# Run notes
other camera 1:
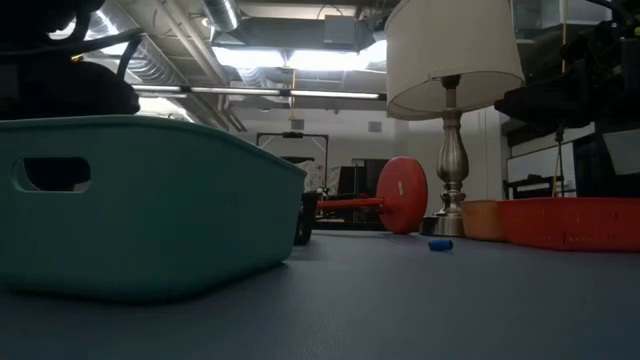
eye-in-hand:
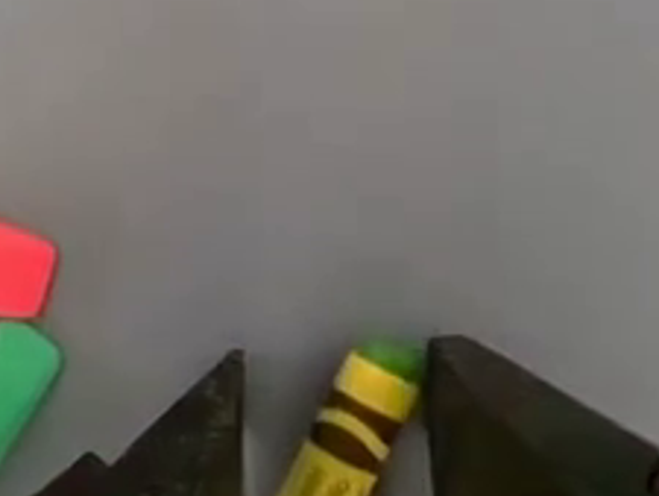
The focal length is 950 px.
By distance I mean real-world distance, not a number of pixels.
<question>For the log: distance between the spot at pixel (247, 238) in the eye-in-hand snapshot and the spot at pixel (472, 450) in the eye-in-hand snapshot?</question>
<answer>34mm</answer>
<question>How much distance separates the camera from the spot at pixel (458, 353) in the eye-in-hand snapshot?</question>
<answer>99mm</answer>
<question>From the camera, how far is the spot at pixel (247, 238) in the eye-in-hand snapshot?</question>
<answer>106mm</answer>
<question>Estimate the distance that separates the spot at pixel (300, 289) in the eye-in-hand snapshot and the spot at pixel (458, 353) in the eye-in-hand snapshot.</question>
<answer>19mm</answer>
